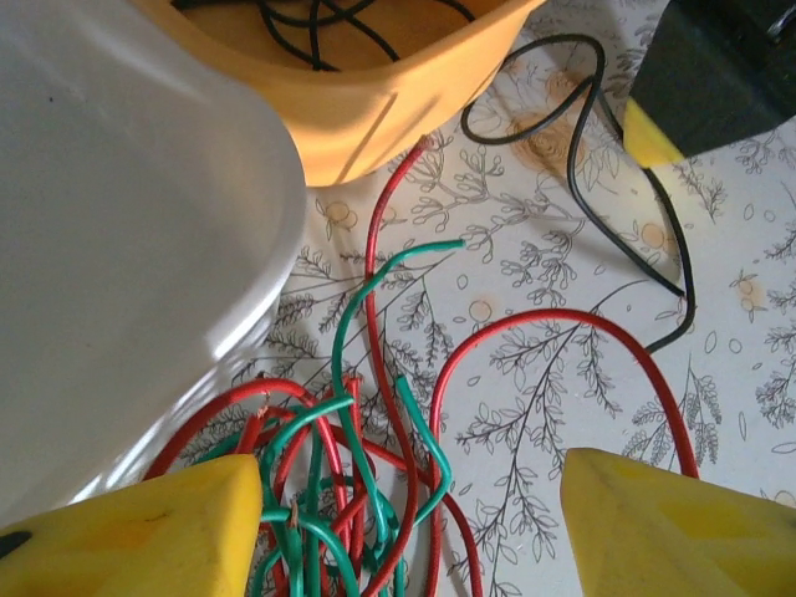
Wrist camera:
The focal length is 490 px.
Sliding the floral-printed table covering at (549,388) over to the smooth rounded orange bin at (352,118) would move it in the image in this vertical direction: up.
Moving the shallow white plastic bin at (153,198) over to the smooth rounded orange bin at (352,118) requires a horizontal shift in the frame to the right.
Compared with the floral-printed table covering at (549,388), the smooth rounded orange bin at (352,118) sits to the left in the photo.
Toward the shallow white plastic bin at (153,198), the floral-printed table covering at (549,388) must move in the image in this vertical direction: up.
